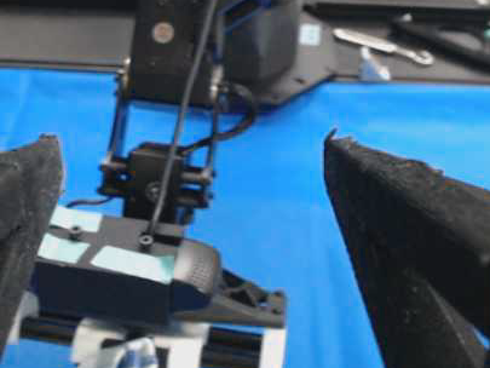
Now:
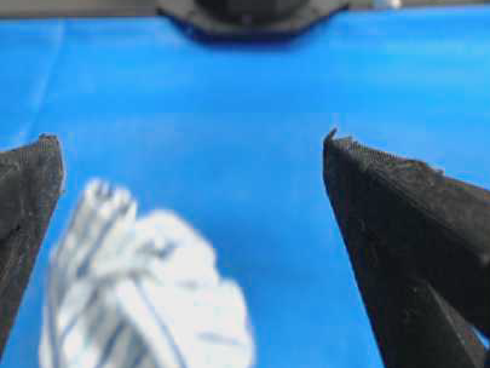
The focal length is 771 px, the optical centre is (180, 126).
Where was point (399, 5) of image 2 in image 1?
[389, 78]
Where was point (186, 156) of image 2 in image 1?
hidden
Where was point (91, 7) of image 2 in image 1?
[60, 54]
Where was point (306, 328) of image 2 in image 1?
out of view
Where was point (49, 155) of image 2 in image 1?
on the gripper
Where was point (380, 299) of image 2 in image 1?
on the gripper
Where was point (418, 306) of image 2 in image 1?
on the gripper
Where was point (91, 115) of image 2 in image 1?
hidden
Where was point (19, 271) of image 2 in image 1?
on the gripper
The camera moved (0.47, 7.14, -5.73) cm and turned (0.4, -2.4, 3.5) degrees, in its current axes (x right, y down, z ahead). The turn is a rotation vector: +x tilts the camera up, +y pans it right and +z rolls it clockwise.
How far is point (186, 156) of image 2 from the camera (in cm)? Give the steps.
Match in image 1: hidden, so can't triangulate
Estimated depth: about 63.5 cm
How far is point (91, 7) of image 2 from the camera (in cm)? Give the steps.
Match in image 1: (60, 54)
Lens distortion: small
With the camera's turn undone = (60, 54) rotated by (-0.4, 2.4, -3.5) degrees = (89, 66)
Parallax in y = 66 - 7 = 59 px
Pixels from centre = 66 - 126 = -60 px
Depth = (focal length * move down - pixels from centre * move ahead) / parallax = (771 * 7.14 - (-60) * (-5.73)) / 59 = (5504.94 - 343.8) / 59 = 5161.14 / 59 = 87.5 cm
